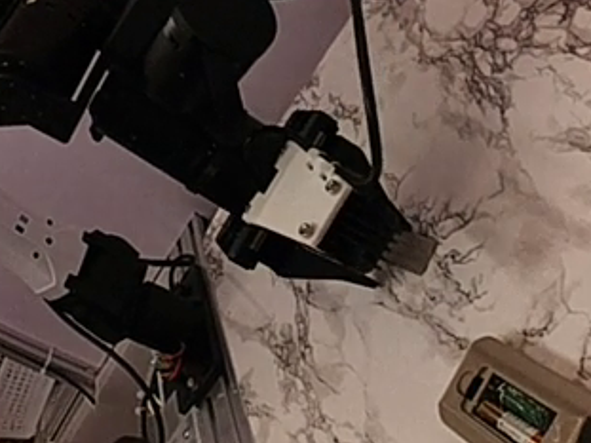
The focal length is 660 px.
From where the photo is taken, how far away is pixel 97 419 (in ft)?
2.67

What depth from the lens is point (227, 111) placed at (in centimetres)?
35.5

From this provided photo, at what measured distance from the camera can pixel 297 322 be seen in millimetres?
506

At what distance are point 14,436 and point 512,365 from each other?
1054 mm

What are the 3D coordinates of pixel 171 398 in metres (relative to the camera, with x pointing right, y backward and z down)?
(-0.125, -0.639, 0.178)

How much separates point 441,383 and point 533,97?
181 mm

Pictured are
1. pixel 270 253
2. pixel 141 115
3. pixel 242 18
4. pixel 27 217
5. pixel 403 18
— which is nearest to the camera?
pixel 242 18

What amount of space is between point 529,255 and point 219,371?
1.091 feet

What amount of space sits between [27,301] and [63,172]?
0.20m

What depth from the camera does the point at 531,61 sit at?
39.6 cm

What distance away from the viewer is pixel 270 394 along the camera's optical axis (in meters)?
0.49

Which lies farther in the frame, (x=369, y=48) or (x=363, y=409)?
(x=369, y=48)

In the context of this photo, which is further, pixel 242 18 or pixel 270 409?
pixel 270 409

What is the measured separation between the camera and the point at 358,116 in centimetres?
57.7

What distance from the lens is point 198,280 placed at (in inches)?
27.94

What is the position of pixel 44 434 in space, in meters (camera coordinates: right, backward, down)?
(-0.429, -1.034, 0.370)

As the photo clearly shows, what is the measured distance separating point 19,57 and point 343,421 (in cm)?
28.2

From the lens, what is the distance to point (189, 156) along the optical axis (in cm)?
36.0

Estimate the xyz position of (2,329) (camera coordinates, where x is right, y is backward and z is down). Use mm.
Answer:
(-408, -852, 158)

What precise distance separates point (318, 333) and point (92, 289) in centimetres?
22.3

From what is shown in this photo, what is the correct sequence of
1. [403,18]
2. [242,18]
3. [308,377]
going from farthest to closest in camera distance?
[403,18] → [308,377] → [242,18]

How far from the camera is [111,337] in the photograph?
604 millimetres

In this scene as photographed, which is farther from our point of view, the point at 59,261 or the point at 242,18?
the point at 59,261
